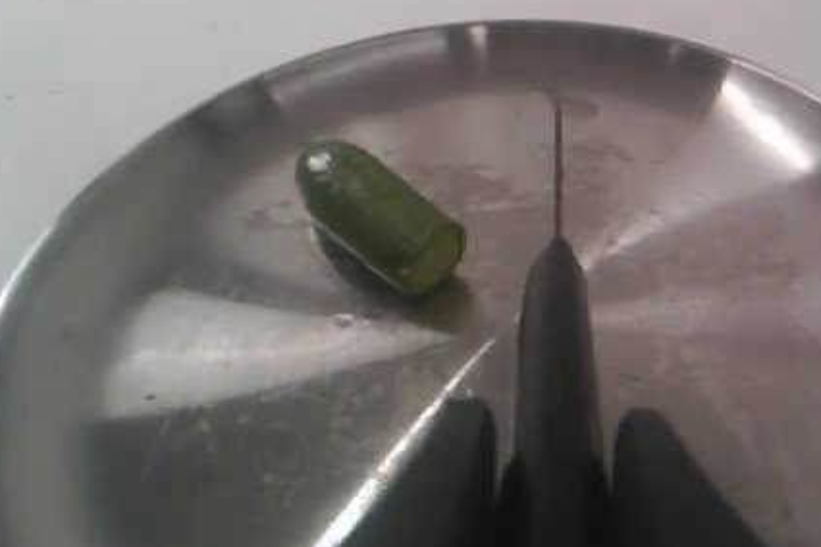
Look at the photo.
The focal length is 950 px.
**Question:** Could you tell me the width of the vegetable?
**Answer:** 2.5 centimeters

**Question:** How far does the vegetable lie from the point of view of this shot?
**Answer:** 25.5 centimeters

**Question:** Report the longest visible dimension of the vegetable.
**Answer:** 5.6 centimeters

